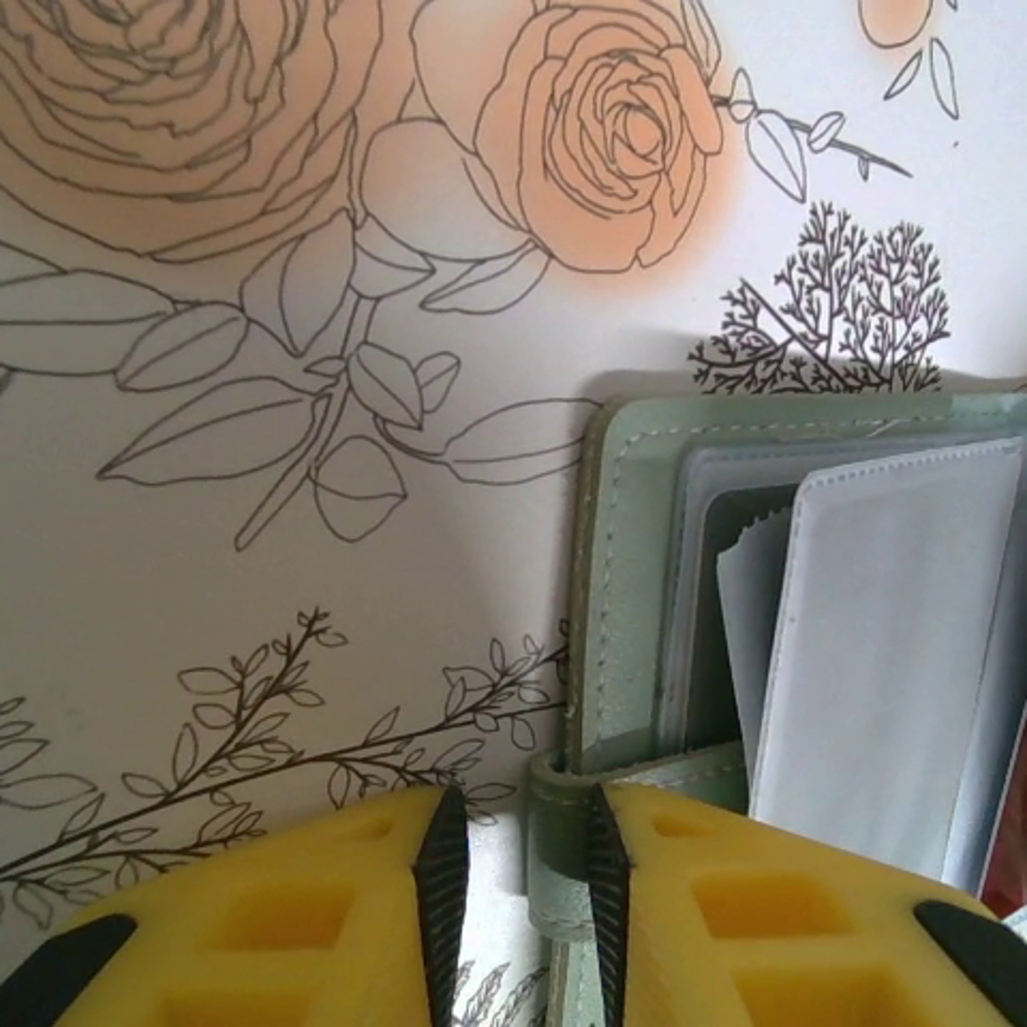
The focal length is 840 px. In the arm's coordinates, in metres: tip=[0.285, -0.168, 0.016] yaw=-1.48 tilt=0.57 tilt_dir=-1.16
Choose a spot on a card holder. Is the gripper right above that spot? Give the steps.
Card holder: at (640, 538)
Where the gripper would land: (520, 816)
Gap right in the image ≈ 0.016 m
Gap up in the image ≈ 0.031 m
Image right, in the arm's axes = (cos(yaw), sin(yaw)) = (cos(-1.48), sin(-1.48)) = (0.091, -0.996)
Image up, in the arm's axes = (-sin(yaw), cos(yaw)) = (0.996, 0.091)
Move = gap right × image right + gap up × image up = 0.016 × (0.091, -0.996) + 0.031 × (0.996, 0.091) = (0.032, -0.013) m
Target = tip + move = (0.285, -0.168) + (0.032, -0.013) = (0.317, -0.181) m
Distance to move = √(0.032² + (-0.013)²) = 0.035 m
Lined up (within 0.02 m)? 0.035 ≥ 0.02, so no
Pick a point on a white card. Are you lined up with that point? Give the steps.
White card: at (886, 645)
Where the gripper would land: (520, 816)
Gap right in the image ≈ 0.046 m
Gap up in the image ≈ 0.014 m
Image right, in the arm's axes = (cos(yaw), sin(yaw)) = (cos(-1.48), sin(-1.48)) = (0.091, -0.996)
Image up, in the arm's axes = (-sin(yaw), cos(yaw)) = (0.996, 0.091)
Move = gap right × image right + gap up × image up = 0.046 × (0.091, -0.996) + 0.014 × (0.996, 0.091) = (0.018, -0.045) m
Target = tip + move = (0.285, -0.168) + (0.018, -0.045) = (0.303, -0.213) m
Distance to move = √(0.018² + (-0.045)²) = 0.048 m
Lined up (within 0.02 m)? 0.048 ≥ 0.02, so no
